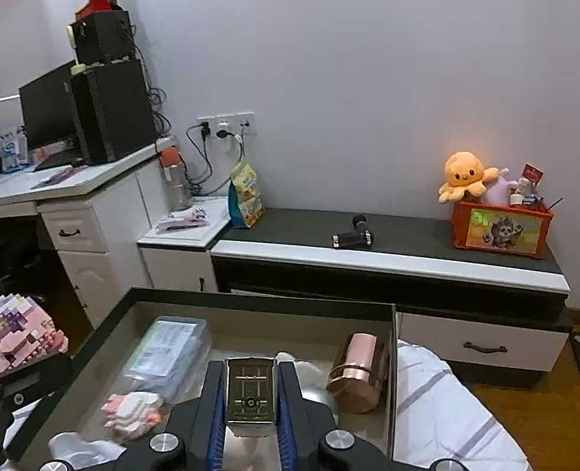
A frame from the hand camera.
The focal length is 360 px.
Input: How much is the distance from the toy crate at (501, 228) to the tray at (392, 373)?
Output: Best guess: 37.8 in.
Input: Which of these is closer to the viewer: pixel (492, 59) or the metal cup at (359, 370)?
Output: It's the metal cup at (359, 370).
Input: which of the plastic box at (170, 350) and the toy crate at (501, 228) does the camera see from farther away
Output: Looks like the toy crate.
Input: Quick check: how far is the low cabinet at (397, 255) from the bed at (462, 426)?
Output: Somewhere around 33.3 in.
